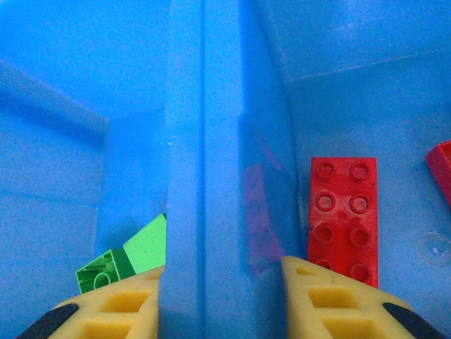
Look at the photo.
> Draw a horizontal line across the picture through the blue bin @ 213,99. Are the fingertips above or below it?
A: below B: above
A
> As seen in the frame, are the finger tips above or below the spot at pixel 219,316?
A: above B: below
A
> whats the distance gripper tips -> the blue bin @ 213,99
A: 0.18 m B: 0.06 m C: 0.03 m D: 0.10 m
B
